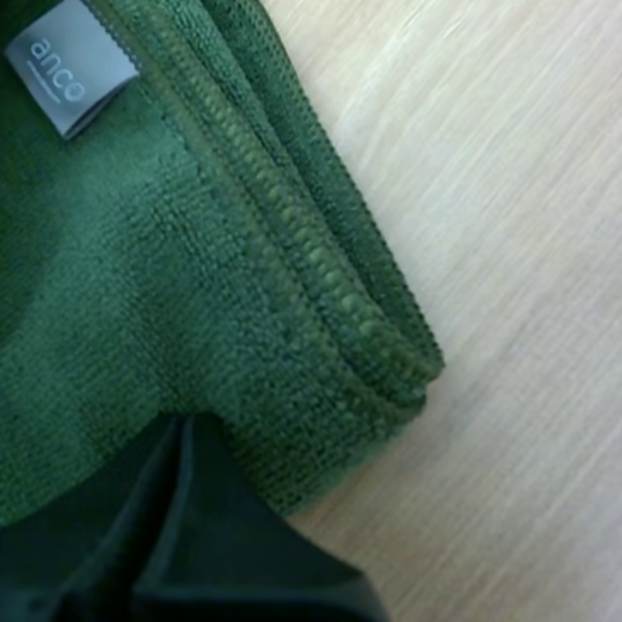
how far away is the grey label from the camera in this shot
A rough figure will do.
Answer:
0.13 m
